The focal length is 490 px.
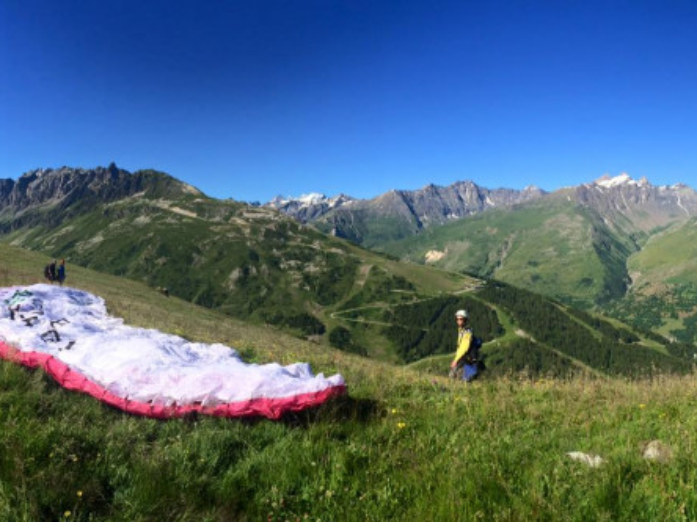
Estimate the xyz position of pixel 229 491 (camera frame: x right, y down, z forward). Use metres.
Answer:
(-1.22, 2.47, 5.48)

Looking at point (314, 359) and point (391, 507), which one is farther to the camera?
point (314, 359)

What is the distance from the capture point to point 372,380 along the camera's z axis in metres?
12.1

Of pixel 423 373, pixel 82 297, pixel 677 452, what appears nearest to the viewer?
pixel 677 452

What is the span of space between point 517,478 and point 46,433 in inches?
215

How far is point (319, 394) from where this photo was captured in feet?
25.9

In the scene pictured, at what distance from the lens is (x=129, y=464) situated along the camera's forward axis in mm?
5734

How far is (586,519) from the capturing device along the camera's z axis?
454cm

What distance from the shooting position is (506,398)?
9829 millimetres

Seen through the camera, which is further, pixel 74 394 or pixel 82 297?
pixel 82 297

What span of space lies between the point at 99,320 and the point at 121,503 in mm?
13056

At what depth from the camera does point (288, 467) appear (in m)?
5.86

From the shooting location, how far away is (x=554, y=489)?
16.6 ft

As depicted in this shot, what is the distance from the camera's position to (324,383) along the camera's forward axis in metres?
8.24

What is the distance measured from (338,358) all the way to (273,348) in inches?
96.7

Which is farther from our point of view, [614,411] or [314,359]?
[314,359]

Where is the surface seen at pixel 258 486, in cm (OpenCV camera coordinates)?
(-96, 251, 565)

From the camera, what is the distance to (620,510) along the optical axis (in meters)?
4.62

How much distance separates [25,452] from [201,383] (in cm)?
270

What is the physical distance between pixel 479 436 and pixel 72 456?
5.11 m

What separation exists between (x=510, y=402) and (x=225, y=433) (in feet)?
18.1

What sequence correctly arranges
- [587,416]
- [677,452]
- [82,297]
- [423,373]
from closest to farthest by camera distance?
[677,452] < [587,416] < [423,373] < [82,297]

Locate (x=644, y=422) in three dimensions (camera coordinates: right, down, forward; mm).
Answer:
(5103, 2790, 7914)
